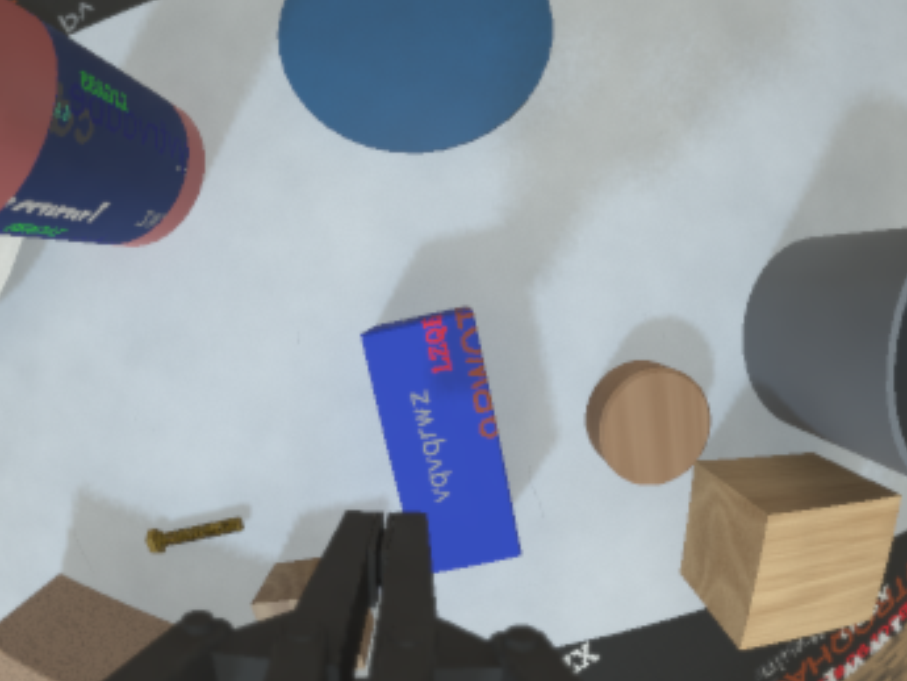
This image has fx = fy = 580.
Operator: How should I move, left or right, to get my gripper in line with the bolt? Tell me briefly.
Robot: It's left for the bolt.
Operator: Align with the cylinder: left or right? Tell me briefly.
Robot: Should be right.
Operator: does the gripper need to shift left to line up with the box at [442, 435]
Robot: No.
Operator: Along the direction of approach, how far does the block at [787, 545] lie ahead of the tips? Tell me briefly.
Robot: Something like 0.8 in.
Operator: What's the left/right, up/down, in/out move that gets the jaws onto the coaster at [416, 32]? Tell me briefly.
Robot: I'd say 0.2 in to the right, 5.8 in up and 2.9 in forward.
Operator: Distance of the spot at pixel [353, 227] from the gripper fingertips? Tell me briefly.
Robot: It measures 4.4 in.
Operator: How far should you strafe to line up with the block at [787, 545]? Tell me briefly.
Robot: Around 4.6 in to the right.
